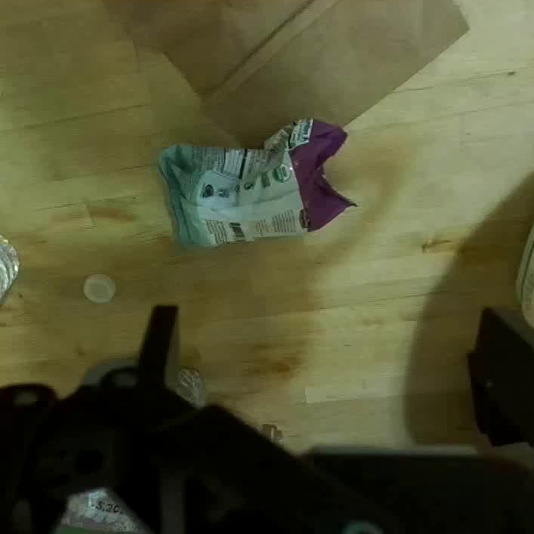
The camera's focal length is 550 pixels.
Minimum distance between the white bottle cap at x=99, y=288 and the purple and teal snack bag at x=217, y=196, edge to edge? 104 mm
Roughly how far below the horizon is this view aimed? 57 deg
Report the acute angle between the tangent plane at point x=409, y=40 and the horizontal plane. 1 deg
